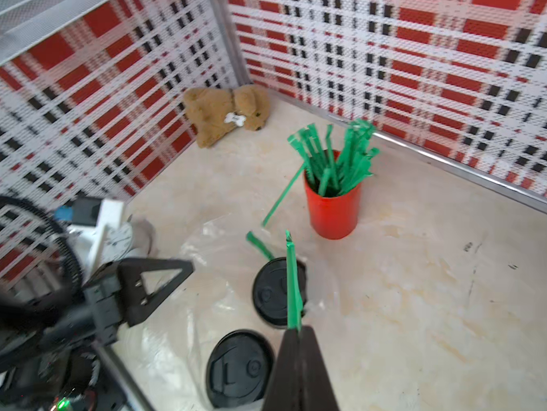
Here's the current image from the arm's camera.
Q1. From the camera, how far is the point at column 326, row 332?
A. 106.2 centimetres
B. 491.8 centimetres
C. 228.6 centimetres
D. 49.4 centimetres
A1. D

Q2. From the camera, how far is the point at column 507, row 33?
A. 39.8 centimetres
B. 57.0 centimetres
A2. A

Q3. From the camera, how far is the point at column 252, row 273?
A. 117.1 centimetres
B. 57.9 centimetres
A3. B

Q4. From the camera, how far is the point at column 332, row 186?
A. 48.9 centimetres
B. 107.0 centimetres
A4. A

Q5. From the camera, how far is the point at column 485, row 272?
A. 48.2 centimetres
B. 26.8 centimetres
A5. A

